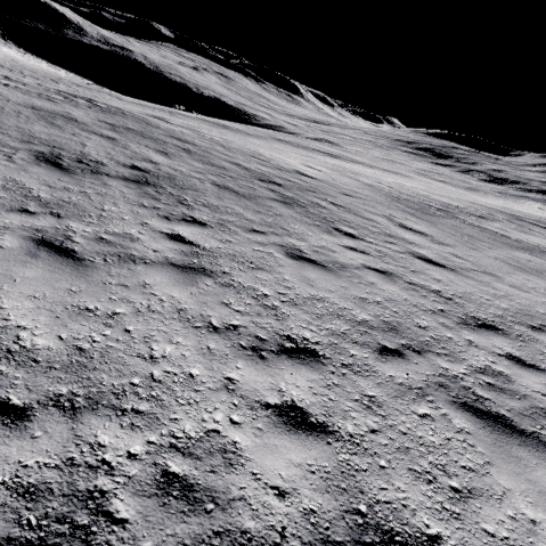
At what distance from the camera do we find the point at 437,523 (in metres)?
2.65

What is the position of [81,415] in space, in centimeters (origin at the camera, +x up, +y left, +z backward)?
(-109, 146, -278)

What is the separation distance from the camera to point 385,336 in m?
5.10

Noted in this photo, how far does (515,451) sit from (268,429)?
2573mm

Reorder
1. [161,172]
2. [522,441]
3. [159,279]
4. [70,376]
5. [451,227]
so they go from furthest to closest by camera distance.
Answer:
[451,227], [161,172], [159,279], [522,441], [70,376]

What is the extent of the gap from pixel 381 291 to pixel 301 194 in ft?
21.0

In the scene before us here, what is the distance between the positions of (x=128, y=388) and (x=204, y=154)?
1162 centimetres

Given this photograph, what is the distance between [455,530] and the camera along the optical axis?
2632mm

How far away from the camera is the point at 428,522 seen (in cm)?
264

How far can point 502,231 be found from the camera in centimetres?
1687

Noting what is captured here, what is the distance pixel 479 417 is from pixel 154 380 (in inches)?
137

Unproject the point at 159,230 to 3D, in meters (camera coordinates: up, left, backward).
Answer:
(0.73, 2.00, -6.48)

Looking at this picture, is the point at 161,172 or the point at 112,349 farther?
the point at 161,172

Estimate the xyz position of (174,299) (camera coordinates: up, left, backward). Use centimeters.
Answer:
(-33, 123, -460)

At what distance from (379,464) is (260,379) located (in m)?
1.33

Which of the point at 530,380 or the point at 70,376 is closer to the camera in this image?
the point at 70,376

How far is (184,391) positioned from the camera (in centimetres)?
325

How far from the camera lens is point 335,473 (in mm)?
2845

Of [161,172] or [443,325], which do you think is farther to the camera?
[161,172]

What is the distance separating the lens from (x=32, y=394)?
9.29 feet

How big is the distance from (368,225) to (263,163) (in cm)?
620

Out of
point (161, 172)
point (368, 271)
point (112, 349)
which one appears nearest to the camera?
point (112, 349)

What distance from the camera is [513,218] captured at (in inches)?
894
